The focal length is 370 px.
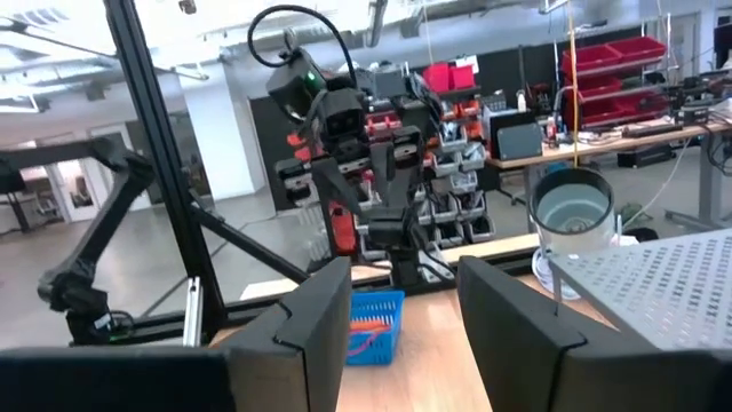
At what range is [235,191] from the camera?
4813 mm

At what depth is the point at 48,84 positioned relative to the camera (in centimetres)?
409.5

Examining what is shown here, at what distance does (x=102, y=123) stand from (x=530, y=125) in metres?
4.561

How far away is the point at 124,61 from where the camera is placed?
0.559 metres

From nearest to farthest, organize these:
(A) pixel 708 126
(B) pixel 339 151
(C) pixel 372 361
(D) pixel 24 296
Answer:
1. (B) pixel 339 151
2. (C) pixel 372 361
3. (A) pixel 708 126
4. (D) pixel 24 296

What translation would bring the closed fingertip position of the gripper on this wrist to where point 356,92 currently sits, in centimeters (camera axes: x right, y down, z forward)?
(-2.5, -15.6, 33.2)

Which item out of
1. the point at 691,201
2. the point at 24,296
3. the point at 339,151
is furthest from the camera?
the point at 24,296

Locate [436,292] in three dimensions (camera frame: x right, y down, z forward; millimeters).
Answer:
(123, 154, 666)

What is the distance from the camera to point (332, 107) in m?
0.433

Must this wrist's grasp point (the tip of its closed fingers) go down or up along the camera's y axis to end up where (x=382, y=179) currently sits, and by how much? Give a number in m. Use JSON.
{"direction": "up", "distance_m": 0.053}

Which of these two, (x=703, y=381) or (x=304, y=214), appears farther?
(x=304, y=214)

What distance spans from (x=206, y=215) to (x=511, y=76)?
14.571ft

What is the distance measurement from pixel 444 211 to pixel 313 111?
6.572ft

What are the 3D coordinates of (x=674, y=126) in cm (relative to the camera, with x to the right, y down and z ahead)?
(188.2, -49.6, 224.4)

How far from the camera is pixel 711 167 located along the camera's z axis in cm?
240.5

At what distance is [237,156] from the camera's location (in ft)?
15.492

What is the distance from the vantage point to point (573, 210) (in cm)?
55.1

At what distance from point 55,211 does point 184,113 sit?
74.43 inches

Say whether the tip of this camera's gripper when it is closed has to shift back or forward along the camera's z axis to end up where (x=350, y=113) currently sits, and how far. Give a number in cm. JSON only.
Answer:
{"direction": "forward", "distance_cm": 32.1}

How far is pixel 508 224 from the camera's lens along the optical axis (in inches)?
121.74

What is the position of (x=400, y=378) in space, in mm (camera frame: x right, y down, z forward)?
(42, 217, 467)

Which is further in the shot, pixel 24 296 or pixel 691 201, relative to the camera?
pixel 24 296

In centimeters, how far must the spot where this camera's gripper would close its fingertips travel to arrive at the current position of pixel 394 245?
55.2

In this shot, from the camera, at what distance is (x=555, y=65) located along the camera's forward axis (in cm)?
426.3

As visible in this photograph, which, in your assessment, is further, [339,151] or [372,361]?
[372,361]

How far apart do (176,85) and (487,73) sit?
381.4cm

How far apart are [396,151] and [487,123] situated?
76.67 inches
